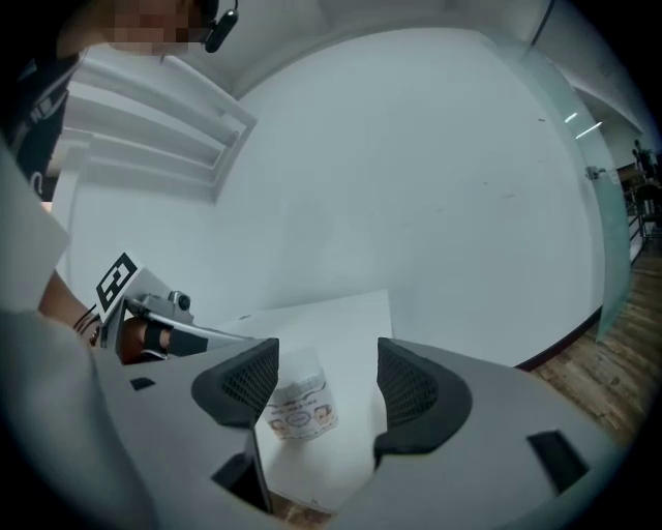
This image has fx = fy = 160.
Weighing pixel (196, 257) against pixel (470, 241) for camera distance, the nearer is pixel (470, 241).
From the lens, pixel (229, 178) is about ninety-one centimetres away.
The range from the camera to pixel (429, 182) is fifty-five centimetres.
Pixel (409, 334) has a depth from the camera of sixty-two centimetres.
From the viewpoint of this photo, pixel (342, 258) is seventy centimetres away.
Relative to the camera, pixel (328, 211) sits at a depth of seventy centimetres.
